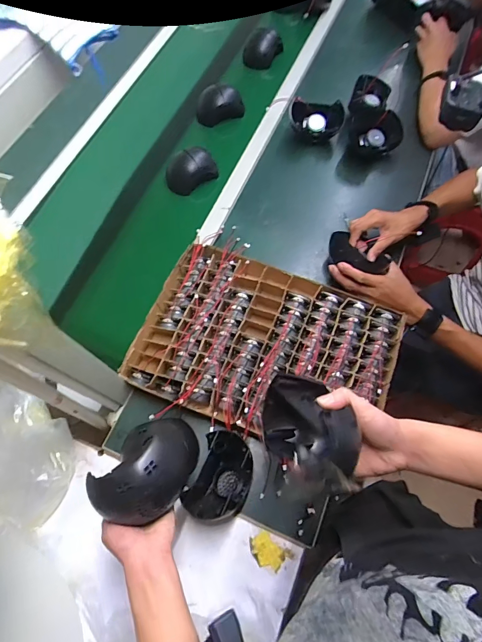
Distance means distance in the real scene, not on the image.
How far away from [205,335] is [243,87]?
0.828 metres

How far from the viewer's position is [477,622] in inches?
9.34

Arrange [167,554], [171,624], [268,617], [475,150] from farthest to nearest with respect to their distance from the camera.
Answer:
[475,150], [268,617], [167,554], [171,624]

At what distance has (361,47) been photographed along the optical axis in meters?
1.126

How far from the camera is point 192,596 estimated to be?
1.861 ft

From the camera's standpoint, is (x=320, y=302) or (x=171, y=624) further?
(x=320, y=302)

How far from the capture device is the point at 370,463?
0.406 m

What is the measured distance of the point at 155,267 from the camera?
41.03 inches

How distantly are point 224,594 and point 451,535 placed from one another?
375 mm

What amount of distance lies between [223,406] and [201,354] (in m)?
0.105

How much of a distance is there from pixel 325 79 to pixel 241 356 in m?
0.876

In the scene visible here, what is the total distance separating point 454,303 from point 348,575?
74.1 cm

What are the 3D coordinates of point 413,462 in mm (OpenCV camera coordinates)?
(185, 152, 401)

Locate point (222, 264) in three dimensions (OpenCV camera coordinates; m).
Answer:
(-0.037, -0.116, 0.758)

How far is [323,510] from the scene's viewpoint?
611 mm

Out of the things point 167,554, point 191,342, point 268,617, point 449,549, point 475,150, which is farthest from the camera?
point 475,150

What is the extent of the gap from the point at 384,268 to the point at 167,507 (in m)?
0.573

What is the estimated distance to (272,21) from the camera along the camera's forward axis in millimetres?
1188

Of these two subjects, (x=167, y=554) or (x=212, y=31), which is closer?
(x=167, y=554)

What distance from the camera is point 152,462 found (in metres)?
0.452

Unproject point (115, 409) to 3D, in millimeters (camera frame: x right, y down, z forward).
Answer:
(-232, 164, 689)

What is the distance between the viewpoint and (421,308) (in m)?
0.713

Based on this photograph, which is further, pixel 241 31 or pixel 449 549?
pixel 241 31
